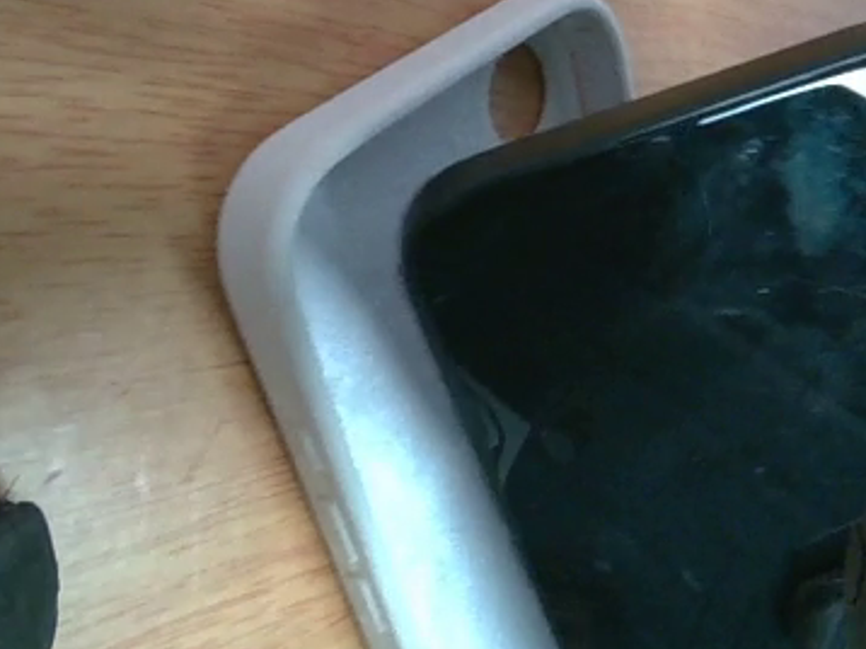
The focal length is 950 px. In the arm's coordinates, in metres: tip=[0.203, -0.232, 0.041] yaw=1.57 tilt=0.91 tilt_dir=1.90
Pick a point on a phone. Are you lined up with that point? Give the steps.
Phone: at (709, 313)
Going straight down, the gripper lands at: (233, 461)
Gap right in the picture ≈ 0.039 m
Gap up in the picture ≈ 0.019 m
Picture right, in the arm's axes = (cos(yaw), sin(yaw)) = (cos(1.57), sin(1.57)) = (0.001, 1.000)
Picture up, in the arm's axes = (-sin(yaw), cos(yaw)) = (-1.000, 0.001)
Move = gap right × picture right + gap up × picture up = 0.039 × (0.001, 1.000) + 0.019 × (-1.000, 0.001) = (-0.019, 0.039) m
Target = tip + move = (0.203, -0.232) + (-0.019, 0.039) = (0.184, -0.193) m
Distance to move = √((-0.019)² + 0.039²) = 0.043 m
Lined up (within 0.02 m)? 0.043 ≥ 0.02, so no
